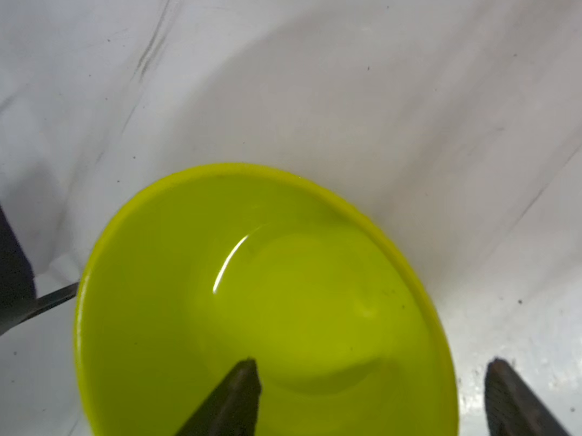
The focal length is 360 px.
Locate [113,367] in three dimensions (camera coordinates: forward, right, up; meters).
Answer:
(0.137, -0.054, -0.043)

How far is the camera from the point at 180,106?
0.529 feet

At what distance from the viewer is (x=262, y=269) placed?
0.146 meters

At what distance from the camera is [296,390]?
0.498ft

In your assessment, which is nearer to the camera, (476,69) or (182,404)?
(476,69)

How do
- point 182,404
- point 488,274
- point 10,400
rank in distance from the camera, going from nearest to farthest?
point 488,274, point 182,404, point 10,400

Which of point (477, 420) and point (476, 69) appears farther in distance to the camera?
point (477, 420)

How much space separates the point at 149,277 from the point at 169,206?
3.0 cm

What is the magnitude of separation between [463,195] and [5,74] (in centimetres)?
21.4

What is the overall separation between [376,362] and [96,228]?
140 mm

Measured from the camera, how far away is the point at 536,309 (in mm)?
117

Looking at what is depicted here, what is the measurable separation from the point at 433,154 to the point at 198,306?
10.3 centimetres

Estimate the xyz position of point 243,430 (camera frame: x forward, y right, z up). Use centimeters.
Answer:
(9.6, -1.0, -4.6)

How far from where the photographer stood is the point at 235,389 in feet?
0.306

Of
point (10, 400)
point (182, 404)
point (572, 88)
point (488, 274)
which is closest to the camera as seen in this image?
point (572, 88)

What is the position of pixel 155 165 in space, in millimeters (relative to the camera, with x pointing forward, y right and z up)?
(172, -56, 23)

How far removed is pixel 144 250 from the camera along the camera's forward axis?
12.8 cm

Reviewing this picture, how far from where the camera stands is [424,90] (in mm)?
117

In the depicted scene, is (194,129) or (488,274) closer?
(488,274)

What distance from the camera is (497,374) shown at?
3.23 inches

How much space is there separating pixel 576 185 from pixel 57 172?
220 millimetres

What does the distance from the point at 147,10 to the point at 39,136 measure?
80 millimetres

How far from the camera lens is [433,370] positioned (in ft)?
0.300
